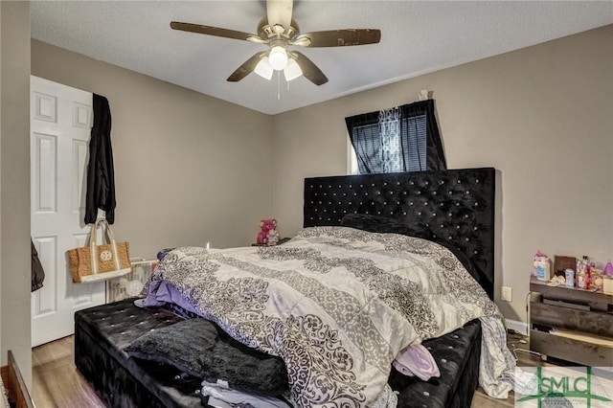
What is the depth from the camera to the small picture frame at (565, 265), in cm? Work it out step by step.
Opposite edges: (553, 265), (576, 265)
Physical span across the line of sight ≈ 18.3 cm
Span in pixels = 576 − 553 = 23 px
Focal length ≈ 300 px
Depth = focal length × physical span / span in pixels = 300 × 18.3 / 23 = 238.7 cm
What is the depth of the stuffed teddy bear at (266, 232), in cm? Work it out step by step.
Opposite edges: (267, 219), (267, 245)
Physical span across the line of sight ≈ 35.5 cm
Span in pixels = 245 − 219 = 26 px
Depth = focal length × physical span / span in pixels = 300 × 35.5 / 26 = 409.6 cm
